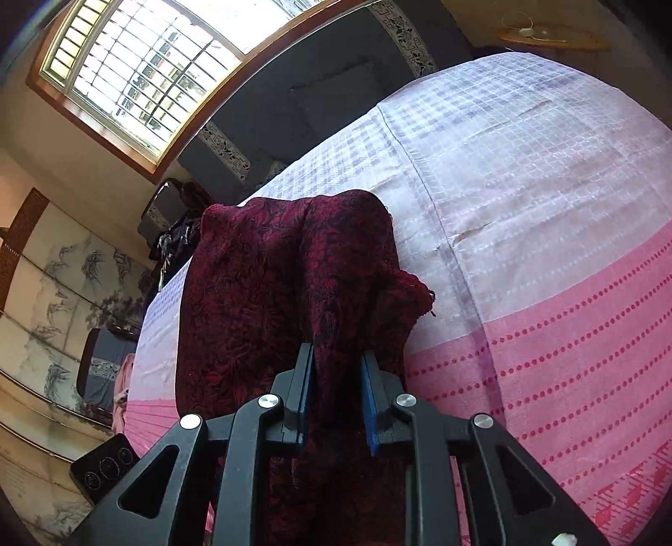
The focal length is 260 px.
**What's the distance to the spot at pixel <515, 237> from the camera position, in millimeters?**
151 millimeters

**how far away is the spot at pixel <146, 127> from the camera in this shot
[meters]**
1.153 meters

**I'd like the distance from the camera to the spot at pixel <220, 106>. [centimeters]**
99.4 centimeters

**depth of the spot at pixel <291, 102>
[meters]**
0.909 meters

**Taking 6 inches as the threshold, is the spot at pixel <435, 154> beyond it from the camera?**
yes

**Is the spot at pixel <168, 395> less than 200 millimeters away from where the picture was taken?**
no

